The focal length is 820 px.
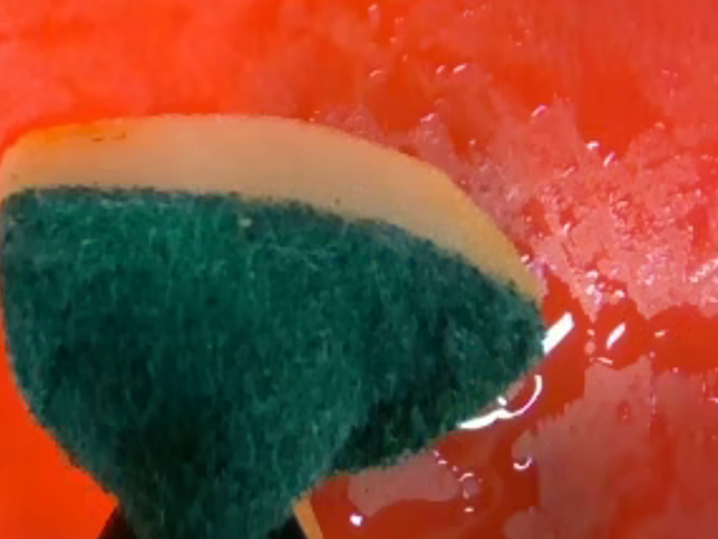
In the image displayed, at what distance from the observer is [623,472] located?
0.20m

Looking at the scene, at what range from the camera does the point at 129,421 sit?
0.237 ft

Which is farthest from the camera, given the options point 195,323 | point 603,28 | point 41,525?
point 603,28

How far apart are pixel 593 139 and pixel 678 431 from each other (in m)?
0.07

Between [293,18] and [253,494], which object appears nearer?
[253,494]

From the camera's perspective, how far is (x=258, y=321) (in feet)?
0.24

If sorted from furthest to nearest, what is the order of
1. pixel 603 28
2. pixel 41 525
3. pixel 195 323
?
1. pixel 603 28
2. pixel 41 525
3. pixel 195 323

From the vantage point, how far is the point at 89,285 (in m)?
0.07

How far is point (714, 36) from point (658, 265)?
0.05 metres

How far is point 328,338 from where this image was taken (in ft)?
0.25

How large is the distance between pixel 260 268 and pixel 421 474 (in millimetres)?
111

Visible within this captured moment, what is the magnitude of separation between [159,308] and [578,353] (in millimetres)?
133

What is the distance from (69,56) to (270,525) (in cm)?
9.0

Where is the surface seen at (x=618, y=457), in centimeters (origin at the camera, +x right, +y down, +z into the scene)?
(5.6, 4.2, 19.7)

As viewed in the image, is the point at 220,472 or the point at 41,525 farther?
the point at 41,525

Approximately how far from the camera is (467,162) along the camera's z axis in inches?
6.65

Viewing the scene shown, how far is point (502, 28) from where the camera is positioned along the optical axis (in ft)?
0.55

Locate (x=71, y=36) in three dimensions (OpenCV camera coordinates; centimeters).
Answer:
(-4.8, -3.9, 13.0)

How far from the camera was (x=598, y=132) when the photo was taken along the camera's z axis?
18.2 centimetres

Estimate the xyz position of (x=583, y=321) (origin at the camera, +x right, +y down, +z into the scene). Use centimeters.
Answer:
(4.7, 1.1, 18.7)

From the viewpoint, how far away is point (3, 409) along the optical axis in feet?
0.44

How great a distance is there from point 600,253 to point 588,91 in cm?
3.4

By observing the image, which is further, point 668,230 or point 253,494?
point 668,230
